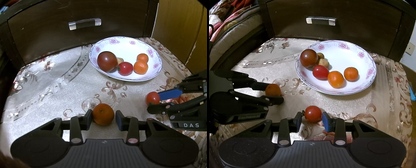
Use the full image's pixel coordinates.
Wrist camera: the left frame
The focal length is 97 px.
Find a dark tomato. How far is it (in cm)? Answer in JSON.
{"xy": [107, 61], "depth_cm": 17.9}
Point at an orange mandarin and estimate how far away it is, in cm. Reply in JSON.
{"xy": [103, 114], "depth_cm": 13.7}
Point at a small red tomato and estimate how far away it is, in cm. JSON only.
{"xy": [152, 98], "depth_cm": 15.8}
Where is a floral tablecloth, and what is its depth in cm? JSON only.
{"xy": [42, 90], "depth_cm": 19.0}
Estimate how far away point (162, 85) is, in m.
0.20
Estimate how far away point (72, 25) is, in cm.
20.2
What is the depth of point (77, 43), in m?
0.27
